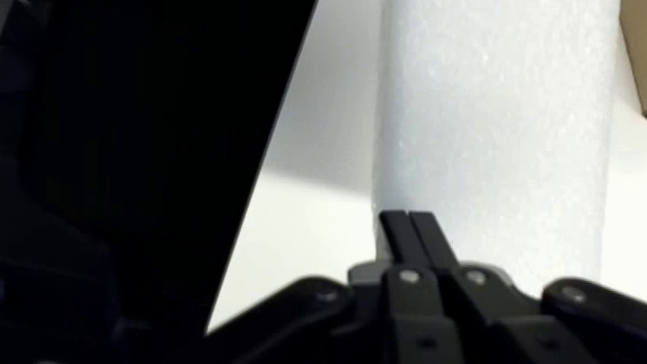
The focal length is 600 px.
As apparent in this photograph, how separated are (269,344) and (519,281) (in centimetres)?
11.0

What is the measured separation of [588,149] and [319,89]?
176mm

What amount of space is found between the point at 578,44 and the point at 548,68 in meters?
0.011

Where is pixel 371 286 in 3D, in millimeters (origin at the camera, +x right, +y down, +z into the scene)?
(10, 23, 132)

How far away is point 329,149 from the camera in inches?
13.64

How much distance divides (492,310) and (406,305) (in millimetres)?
16

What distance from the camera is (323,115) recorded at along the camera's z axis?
340mm

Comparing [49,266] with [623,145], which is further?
[49,266]

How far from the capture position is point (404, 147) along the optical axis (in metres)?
0.180

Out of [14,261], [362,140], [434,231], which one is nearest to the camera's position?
[434,231]

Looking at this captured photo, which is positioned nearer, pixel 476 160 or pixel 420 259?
pixel 420 259

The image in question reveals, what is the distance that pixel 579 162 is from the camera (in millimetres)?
186

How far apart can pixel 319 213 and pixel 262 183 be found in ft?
0.129

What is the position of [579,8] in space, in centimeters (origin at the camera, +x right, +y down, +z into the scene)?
(7.6, -5.1, 18.1)

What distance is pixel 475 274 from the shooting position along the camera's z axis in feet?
0.423

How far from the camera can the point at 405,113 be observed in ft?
0.587

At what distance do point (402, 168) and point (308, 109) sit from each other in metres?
0.164

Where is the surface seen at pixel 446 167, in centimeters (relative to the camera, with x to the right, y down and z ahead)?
(3.7, -0.4, 18.2)

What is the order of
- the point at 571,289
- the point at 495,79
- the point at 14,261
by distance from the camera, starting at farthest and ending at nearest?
the point at 14,261 > the point at 495,79 > the point at 571,289

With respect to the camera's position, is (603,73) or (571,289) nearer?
(571,289)

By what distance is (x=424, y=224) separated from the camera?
157 mm

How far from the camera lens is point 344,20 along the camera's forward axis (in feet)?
1.072

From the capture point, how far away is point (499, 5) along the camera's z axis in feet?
0.584
